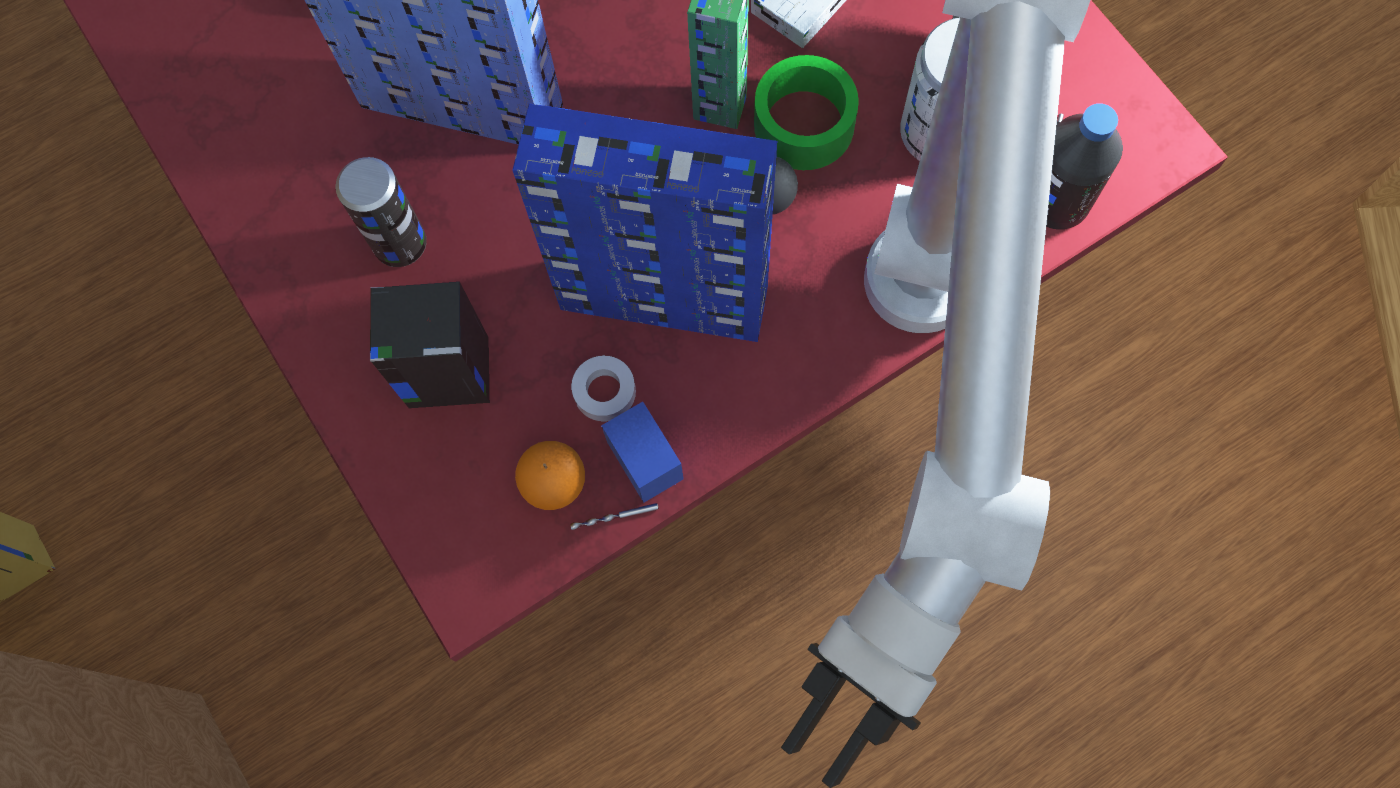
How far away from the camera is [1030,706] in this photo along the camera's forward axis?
6.777ft

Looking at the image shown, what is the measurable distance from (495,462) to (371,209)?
254 millimetres

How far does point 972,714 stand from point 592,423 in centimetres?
108.3

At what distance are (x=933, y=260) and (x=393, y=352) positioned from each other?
0.467m

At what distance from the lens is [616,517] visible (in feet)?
3.968

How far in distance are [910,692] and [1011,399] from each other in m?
0.220

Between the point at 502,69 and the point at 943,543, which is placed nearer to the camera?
the point at 943,543

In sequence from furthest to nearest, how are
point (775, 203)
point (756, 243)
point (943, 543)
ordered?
1. point (775, 203)
2. point (756, 243)
3. point (943, 543)

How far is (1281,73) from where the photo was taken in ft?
7.822

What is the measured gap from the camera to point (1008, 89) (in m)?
0.866

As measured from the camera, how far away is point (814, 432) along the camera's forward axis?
7.237ft

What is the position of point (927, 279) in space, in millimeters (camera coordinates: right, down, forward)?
(199, -100, 1166)

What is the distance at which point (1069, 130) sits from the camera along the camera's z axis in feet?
3.855

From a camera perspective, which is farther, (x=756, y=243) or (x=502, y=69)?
(x=502, y=69)

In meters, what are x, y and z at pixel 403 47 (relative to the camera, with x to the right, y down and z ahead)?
(-0.267, -0.313, 1.199)

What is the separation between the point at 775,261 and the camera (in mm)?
1284

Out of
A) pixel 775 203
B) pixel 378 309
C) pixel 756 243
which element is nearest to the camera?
pixel 756 243

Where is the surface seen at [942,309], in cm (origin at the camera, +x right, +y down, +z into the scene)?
(22.4, -7.8, 122.8)

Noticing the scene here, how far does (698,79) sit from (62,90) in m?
1.677

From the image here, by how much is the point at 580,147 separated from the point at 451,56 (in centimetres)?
26.2

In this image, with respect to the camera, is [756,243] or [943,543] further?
[756,243]

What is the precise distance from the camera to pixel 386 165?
117.9 centimetres

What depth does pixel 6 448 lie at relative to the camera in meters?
2.231
